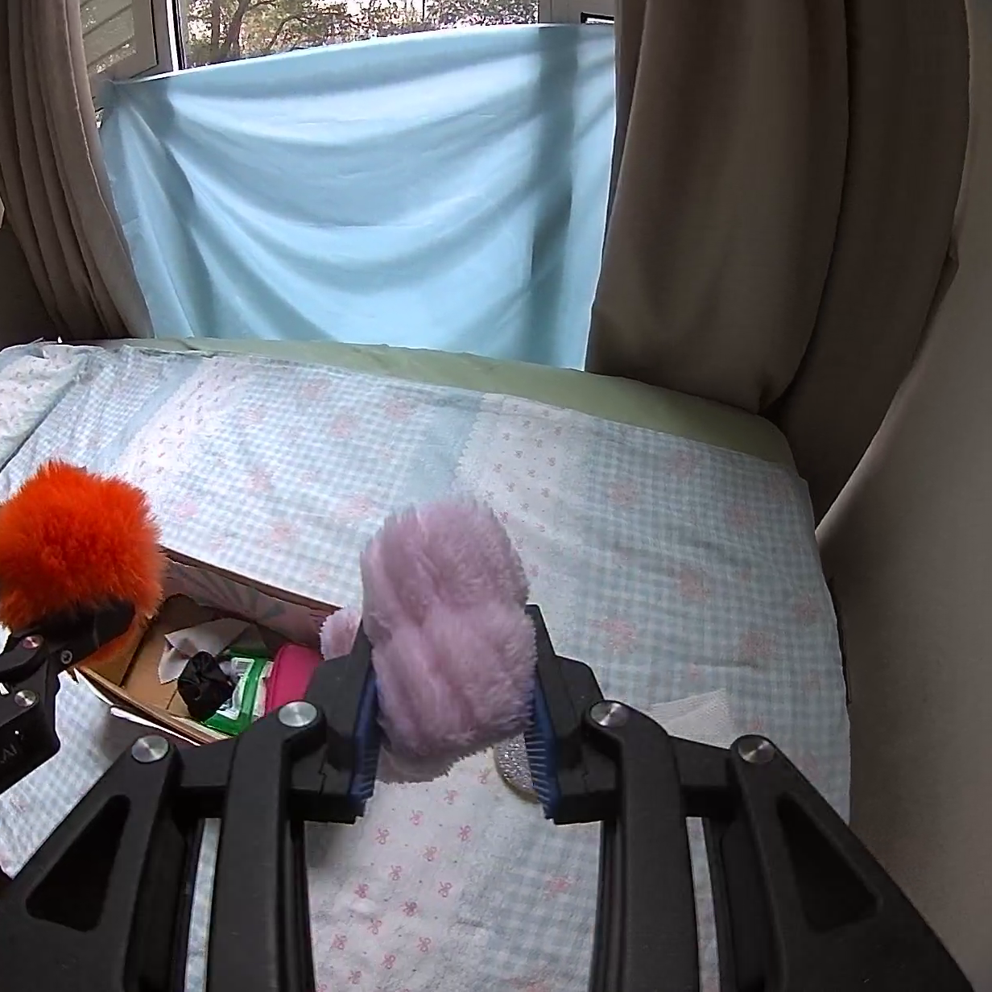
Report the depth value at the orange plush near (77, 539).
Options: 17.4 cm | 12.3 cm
12.3 cm
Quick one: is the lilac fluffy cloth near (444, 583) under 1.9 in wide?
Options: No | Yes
Yes
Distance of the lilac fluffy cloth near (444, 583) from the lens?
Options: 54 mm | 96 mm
96 mm
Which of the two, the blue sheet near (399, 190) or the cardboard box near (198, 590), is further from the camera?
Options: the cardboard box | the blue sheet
the blue sheet
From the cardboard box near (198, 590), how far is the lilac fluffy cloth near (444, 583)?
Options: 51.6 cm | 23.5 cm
51.6 cm
